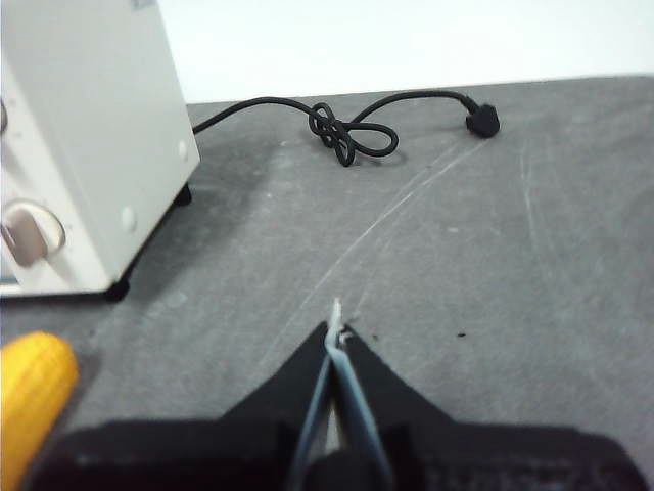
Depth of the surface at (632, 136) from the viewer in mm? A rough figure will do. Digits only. 485
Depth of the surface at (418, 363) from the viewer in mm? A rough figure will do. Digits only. 265
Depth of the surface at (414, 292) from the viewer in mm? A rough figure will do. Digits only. 317
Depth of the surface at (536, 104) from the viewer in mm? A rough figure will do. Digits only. 592
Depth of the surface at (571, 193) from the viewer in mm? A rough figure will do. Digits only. 402
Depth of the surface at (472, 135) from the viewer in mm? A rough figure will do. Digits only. 530
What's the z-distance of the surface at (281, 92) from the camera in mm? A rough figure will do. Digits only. 716
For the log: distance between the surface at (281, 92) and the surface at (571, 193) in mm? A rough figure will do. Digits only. 467
